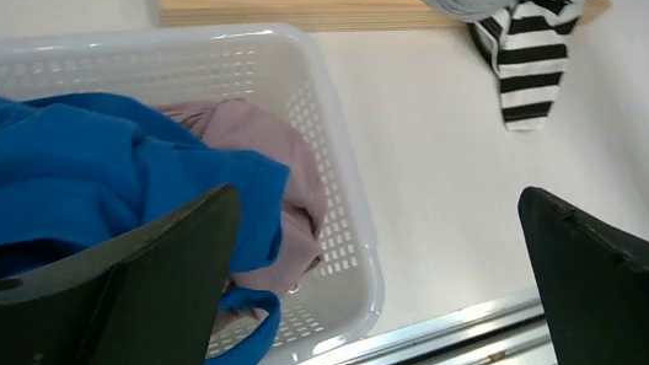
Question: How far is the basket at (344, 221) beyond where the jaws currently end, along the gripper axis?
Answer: 10.9 cm.

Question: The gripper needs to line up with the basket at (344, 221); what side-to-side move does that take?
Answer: Around 3.4 cm to the left.

